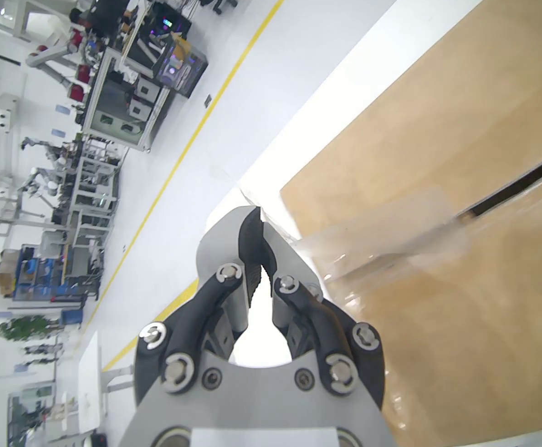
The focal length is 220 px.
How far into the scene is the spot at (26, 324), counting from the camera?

3.76 meters

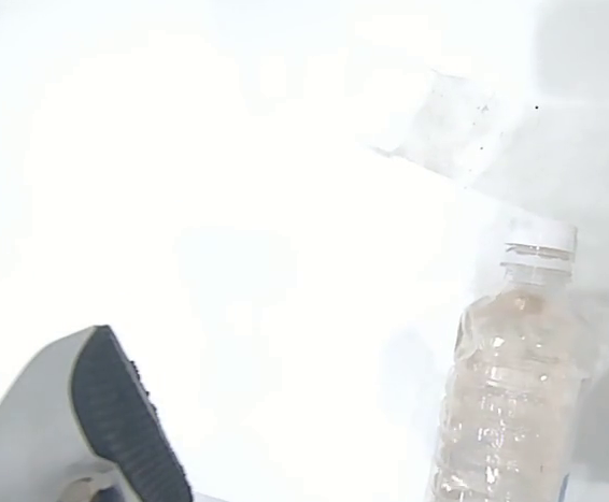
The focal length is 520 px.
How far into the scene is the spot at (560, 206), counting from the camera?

0.25 meters

